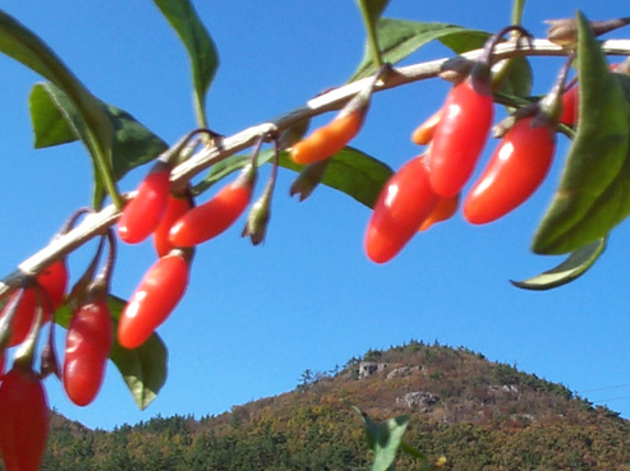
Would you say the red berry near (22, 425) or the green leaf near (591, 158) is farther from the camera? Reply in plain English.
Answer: When the red berry near (22, 425) and the green leaf near (591, 158) are compared by camera distance, the farther is the red berry.
